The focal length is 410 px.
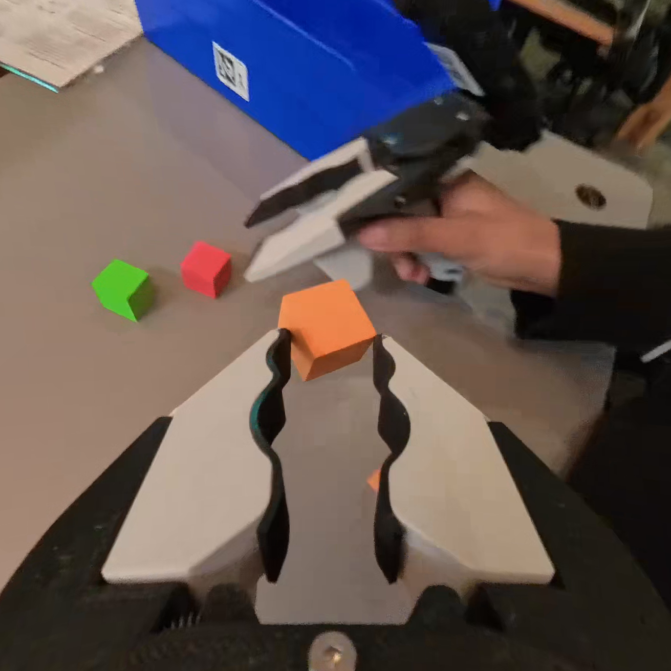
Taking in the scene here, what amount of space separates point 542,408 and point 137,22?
0.54 m

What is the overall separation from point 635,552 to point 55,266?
40.5 centimetres

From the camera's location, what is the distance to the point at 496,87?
0.768ft

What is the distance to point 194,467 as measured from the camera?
79 mm

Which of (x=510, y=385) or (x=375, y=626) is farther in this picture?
(x=510, y=385)

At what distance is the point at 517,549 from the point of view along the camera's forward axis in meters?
0.06

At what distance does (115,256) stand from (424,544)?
318 millimetres

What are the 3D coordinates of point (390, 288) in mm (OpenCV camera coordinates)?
(45, -35, 340)

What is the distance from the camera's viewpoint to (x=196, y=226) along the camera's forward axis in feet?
1.12

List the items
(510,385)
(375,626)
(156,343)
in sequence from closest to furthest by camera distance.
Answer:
(375,626), (156,343), (510,385)

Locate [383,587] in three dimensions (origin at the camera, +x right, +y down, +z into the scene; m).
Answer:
(0.028, 0.147, 0.224)

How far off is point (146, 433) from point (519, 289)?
280mm

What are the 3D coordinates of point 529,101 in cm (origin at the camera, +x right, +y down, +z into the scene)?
(10.7, -12.7, 24.1)

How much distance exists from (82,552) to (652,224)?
2.69 meters

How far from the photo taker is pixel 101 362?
0.27 metres

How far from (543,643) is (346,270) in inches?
9.25

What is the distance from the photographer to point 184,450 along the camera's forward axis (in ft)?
0.28

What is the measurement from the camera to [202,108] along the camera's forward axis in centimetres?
41.6

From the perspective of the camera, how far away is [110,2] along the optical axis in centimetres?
47.6

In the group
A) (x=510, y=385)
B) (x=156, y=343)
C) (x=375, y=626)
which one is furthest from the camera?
(x=510, y=385)

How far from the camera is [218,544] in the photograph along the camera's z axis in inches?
2.52
